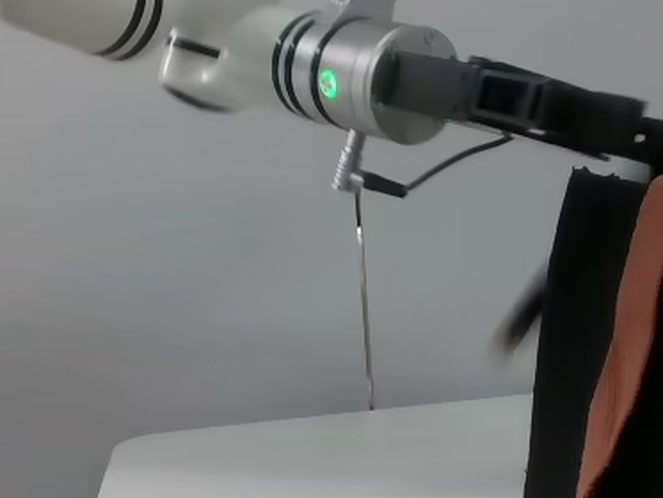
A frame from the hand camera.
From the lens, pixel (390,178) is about 87 centimeters away.
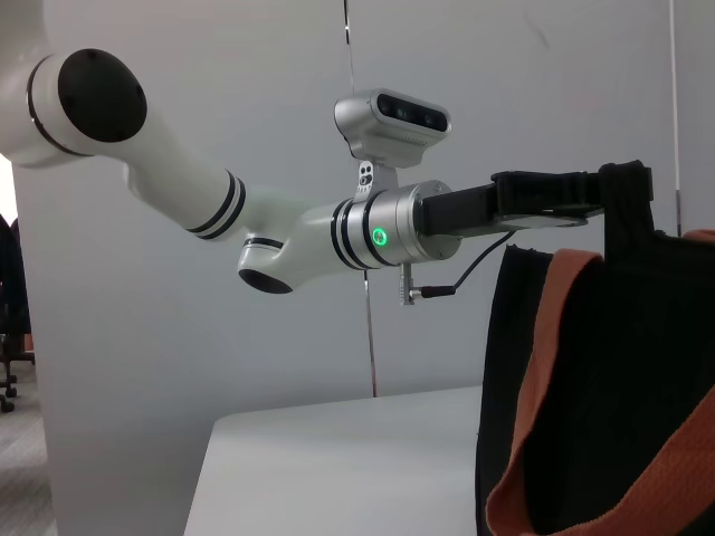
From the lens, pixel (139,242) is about 83 centimeters away.
